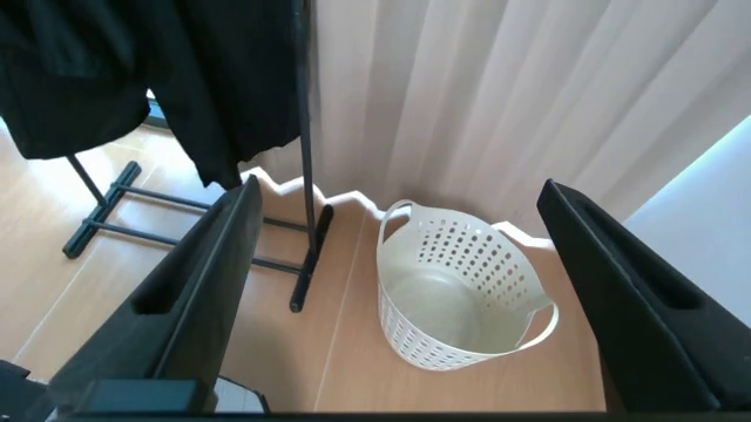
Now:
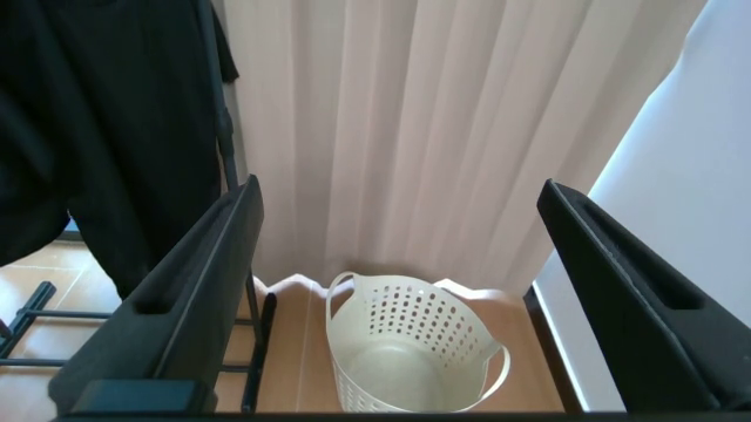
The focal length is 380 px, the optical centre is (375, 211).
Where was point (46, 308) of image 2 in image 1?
[133, 185]
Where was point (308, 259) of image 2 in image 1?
[368, 178]
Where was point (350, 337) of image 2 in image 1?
[399, 260]
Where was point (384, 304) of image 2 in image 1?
[437, 236]
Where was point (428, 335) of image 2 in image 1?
[477, 274]
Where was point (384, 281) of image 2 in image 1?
[441, 215]
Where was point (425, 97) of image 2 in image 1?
[528, 17]
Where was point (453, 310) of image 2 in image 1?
[508, 255]
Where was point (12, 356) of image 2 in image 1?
[107, 222]
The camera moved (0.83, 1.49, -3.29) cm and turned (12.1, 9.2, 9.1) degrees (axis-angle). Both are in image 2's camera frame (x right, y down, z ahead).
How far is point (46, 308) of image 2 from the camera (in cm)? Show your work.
In image 1: (133, 185)
Lens distortion: too large to triangulate
Estimated depth: about 118.5 cm
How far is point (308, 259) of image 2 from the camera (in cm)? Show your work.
In image 1: (368, 178)
Lens distortion: small
Without the rotation = (368, 178) rotated by (-12.1, -9.2, -9.1) degrees = (307, 265)
Parallax in y = 265 - 259 = 6 px, too small to triangulate
Estimated depth: about 128.3 cm
